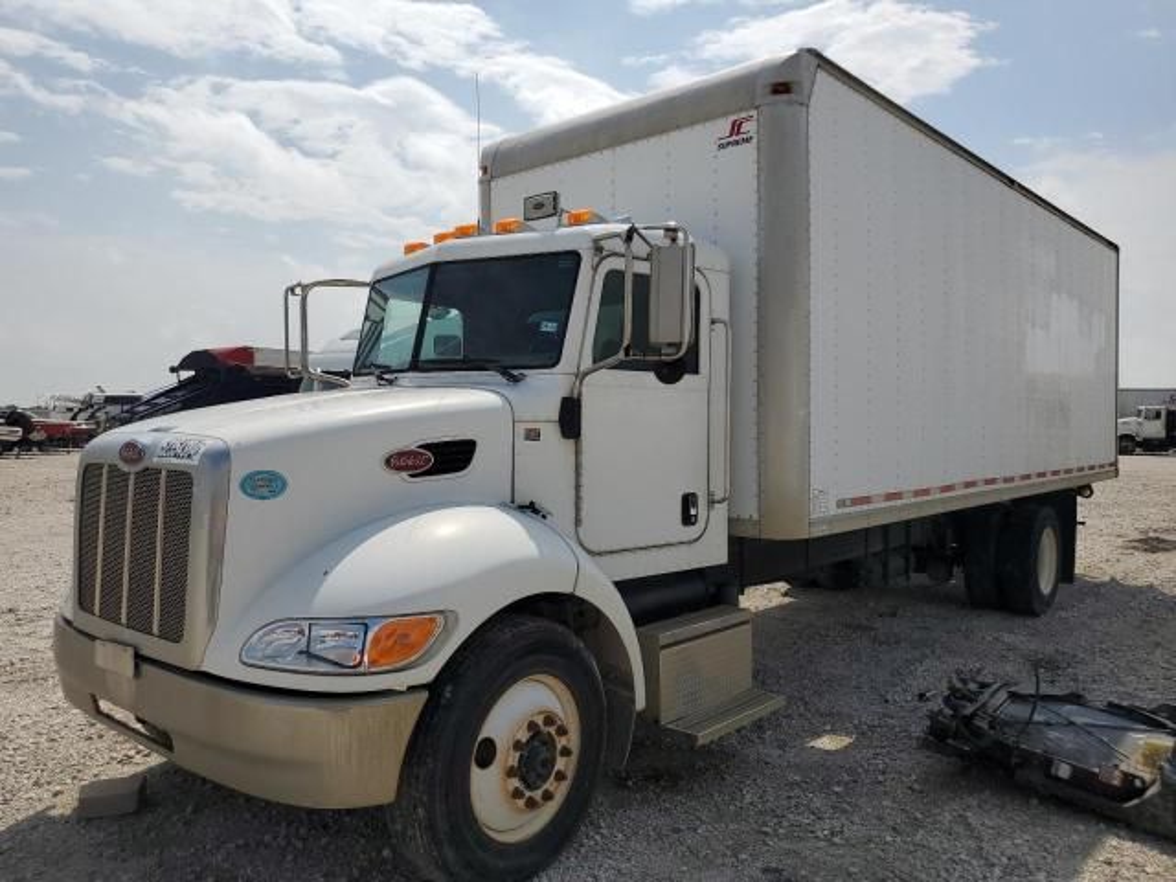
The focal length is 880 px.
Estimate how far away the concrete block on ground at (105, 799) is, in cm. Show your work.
Opposite edges: (76, 803), (145, 792)
Physical size ≈ 31.3 cm
Apparent size = √((145 - 76)² + (803 - 792)²) = 70 px
Depth = focal length · physical size / apparent size = 880 · 31.3 / 70 = 393.5 cm
